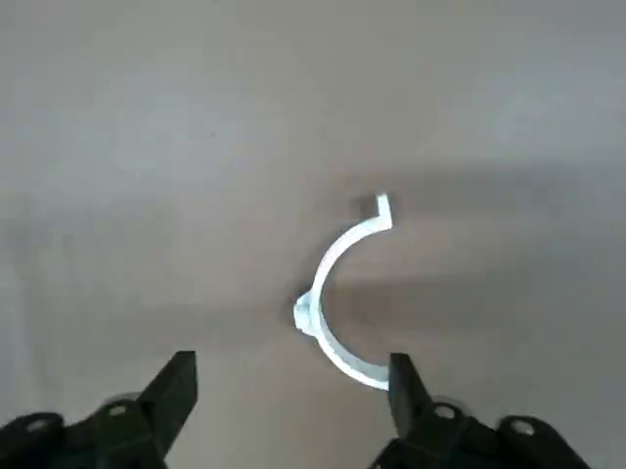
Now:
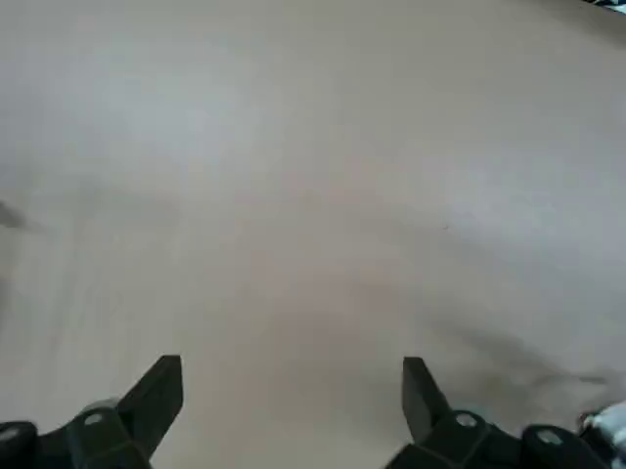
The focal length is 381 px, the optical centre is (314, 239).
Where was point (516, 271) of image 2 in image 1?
out of view
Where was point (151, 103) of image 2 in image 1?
out of view
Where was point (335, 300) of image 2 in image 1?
[503, 236]
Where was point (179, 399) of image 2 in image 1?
on the gripper
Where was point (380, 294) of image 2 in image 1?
[597, 190]
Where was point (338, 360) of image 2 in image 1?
[549, 354]
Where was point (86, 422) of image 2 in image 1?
on the gripper
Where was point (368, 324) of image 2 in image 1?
[590, 263]
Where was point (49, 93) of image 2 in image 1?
out of view
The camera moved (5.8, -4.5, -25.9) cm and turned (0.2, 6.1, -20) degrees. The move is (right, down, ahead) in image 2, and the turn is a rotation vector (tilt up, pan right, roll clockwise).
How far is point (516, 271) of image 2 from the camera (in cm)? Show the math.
In image 1: out of view, so can't triangulate
Estimated depth ≈ 49.1 cm
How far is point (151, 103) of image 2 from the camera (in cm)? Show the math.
In image 1: out of view, so can't triangulate
Estimated depth ≈ 45.4 cm
